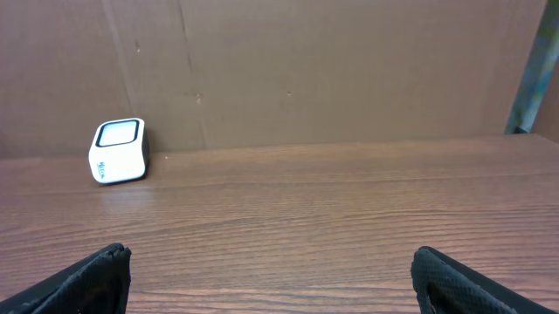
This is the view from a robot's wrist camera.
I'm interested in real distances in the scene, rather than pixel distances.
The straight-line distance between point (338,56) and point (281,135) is 203 millimetres.
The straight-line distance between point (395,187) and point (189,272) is 334 millimetres.
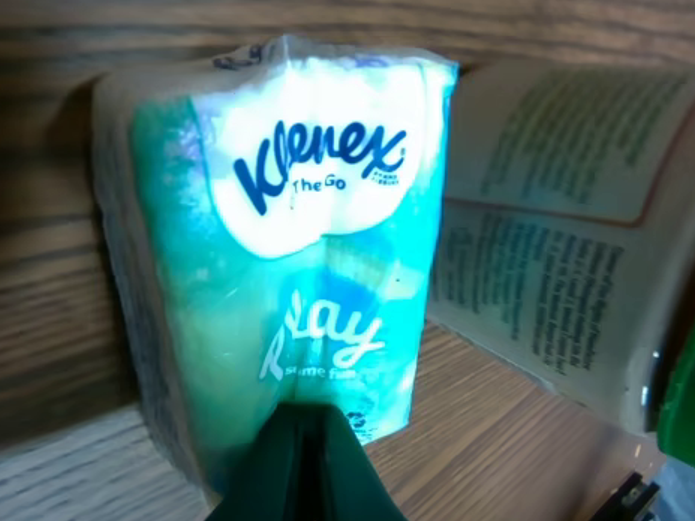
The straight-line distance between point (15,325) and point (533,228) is 85 millimetres.
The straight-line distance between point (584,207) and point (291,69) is 50 millimetres.
